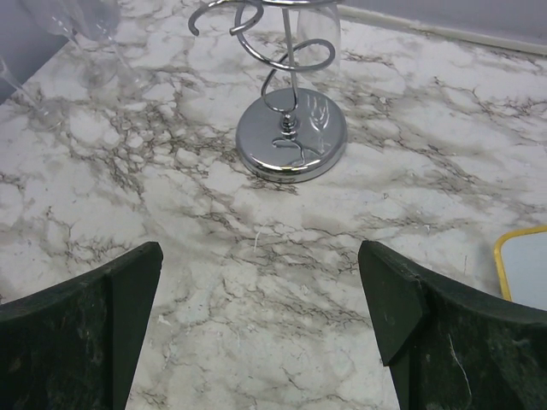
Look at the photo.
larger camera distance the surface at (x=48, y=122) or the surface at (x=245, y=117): The surface at (x=48, y=122).
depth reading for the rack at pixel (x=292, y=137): 426 mm.
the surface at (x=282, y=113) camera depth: 416 mm.
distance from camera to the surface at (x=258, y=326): 347 mm.
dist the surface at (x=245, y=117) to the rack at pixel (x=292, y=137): 75 mm.
